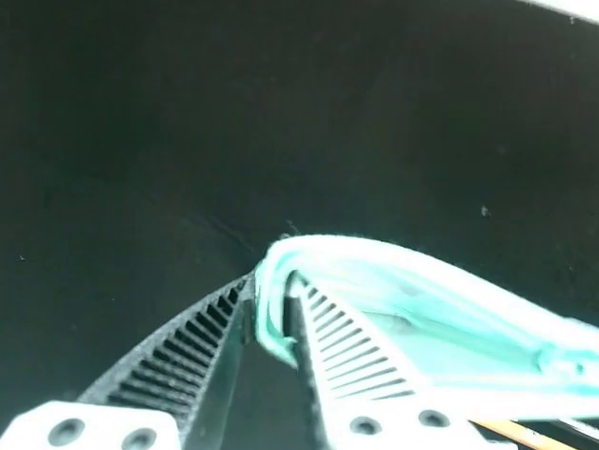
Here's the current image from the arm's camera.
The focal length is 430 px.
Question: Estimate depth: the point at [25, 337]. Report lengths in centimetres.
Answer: Roughly 27.7 cm

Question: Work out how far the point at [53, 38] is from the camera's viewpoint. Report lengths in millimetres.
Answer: Roughly 290 mm

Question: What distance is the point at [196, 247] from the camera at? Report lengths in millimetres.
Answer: Roughly 286 mm

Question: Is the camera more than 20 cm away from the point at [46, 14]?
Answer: Yes

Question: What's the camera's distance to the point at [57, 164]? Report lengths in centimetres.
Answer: Roughly 28.5 cm

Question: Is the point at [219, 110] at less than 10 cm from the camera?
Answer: No

